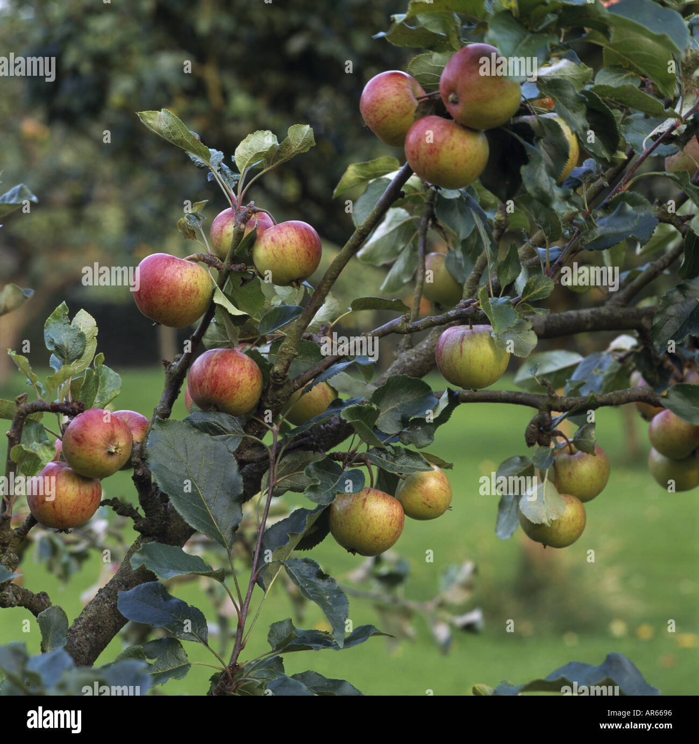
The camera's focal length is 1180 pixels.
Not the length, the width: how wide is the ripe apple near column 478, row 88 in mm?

70 mm or so.

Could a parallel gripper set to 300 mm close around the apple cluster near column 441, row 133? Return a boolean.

true

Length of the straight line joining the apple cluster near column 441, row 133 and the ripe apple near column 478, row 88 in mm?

They're about 50 mm apart.

